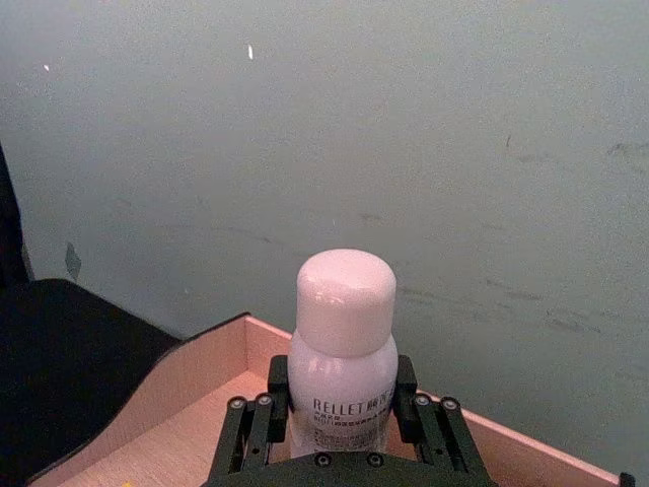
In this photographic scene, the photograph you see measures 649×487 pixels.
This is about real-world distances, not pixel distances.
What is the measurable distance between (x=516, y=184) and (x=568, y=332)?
108 millimetres

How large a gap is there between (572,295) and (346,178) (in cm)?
19.2

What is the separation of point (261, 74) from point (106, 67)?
0.276 metres

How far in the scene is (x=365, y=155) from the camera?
1.089ft

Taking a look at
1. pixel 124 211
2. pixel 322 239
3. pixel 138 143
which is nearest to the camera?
pixel 322 239

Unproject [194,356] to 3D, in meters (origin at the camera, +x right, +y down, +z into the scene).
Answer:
(-0.100, 0.089, 0.311)

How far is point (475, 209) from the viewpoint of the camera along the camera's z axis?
0.290m

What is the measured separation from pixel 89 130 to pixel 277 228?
376 mm

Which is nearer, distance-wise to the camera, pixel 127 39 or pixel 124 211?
pixel 127 39

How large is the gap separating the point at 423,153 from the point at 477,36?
84mm

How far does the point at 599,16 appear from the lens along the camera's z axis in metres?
0.224

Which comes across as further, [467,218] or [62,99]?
[62,99]

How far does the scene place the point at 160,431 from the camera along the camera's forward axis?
0.289m

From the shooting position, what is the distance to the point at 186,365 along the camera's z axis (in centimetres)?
30.7

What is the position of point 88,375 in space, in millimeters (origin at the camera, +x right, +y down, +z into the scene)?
(-288, 163, 488)

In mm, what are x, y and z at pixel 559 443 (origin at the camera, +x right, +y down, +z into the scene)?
(177, 150, 295)

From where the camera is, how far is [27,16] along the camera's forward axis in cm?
60.4

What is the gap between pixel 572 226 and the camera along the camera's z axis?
0.842 ft

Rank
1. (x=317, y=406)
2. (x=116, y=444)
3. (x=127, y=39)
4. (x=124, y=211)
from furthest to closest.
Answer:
(x=124, y=211) → (x=127, y=39) → (x=116, y=444) → (x=317, y=406)

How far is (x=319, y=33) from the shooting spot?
1.072 feet

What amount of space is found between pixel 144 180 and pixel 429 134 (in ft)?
1.298

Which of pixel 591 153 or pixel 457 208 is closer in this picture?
pixel 591 153

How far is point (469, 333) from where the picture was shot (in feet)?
1.037
